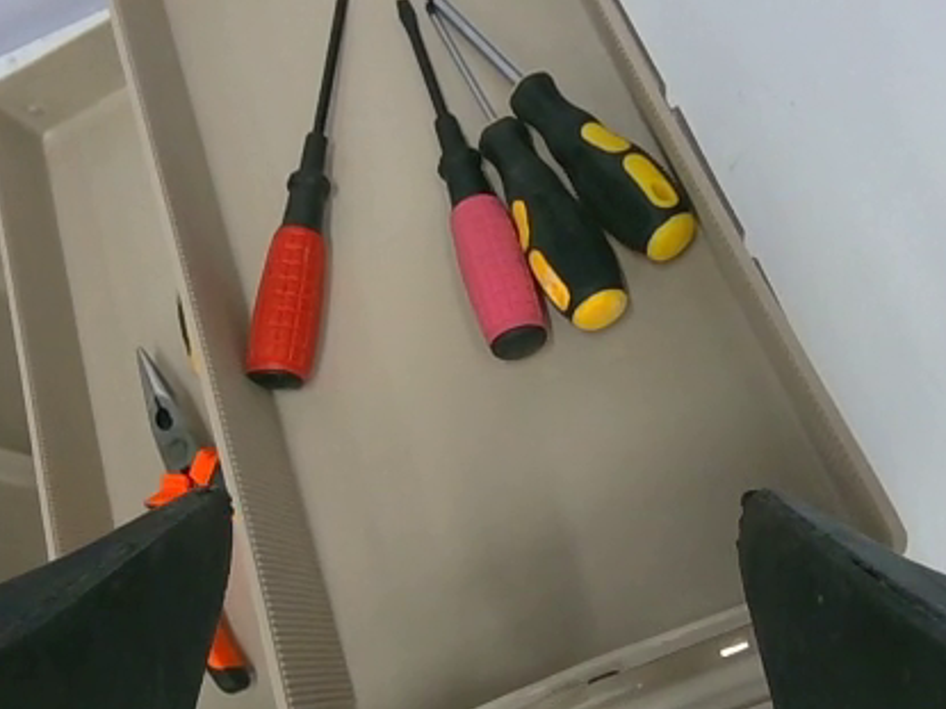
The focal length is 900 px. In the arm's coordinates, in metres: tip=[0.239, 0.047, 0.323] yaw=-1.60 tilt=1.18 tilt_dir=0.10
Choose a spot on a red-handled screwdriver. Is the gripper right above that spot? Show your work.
Red-handled screwdriver: pixel (288, 299)
Spot straight below the gripper: (615, 580)
Gap right in the image: about -0.105 m
Gap up in the image: about 0.095 m
Image right, in the arm's axes = (cos(yaw), sin(yaw)) = (cos(-1.60), sin(-1.60)) = (-0.029, -1.000)
Image up, in the arm's axes = (-sin(yaw), cos(yaw)) = (1.000, -0.029)
Move = gap right * image right + gap up * image up = -0.105 * (-0.029, -1.000) + 0.095 * (1.000, -0.029) = (0.098, 0.102) m
Target = tip + move = (0.239, 0.047) + (0.098, 0.102) = (0.337, 0.149) m
Length of the move = sqrt(0.098^2 + 0.102^2) = 0.141 m
Lined up (within 0.02 m)? 0.141 >= 0.02, so no
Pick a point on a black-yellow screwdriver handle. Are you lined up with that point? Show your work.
Black-yellow screwdriver handle: pixel (643, 208)
Spot straight below the gripper: (615, 580)
Gap right in the image: about 0.016 m
Gap up in the image: about 0.107 m
Image right, in the arm's axes = (cos(yaw), sin(yaw)) = (cos(-1.60), sin(-1.60)) = (-0.029, -1.000)
Image up, in the arm's axes = (-sin(yaw), cos(yaw)) = (1.000, -0.029)
Move = gap right * image right + gap up * image up = 0.016 * (-0.029, -1.000) + 0.107 * (1.000, -0.029) = (0.107, -0.019) m
Target = tip + move = (0.239, 0.047) + (0.107, -0.019) = (0.346, 0.028) m
Length of the move = sqrt(0.107^2 + (-0.019)^2) = 0.109 m
Lined up (within 0.02 m)? 0.109 >= 0.02, so no
